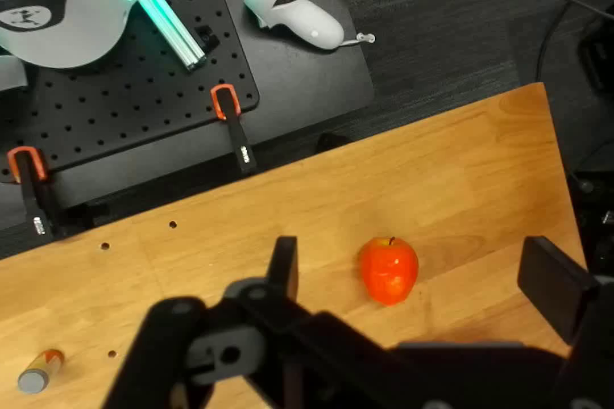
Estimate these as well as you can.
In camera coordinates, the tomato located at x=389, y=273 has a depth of 51.1 cm.
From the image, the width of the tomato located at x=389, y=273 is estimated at 7.6 cm.
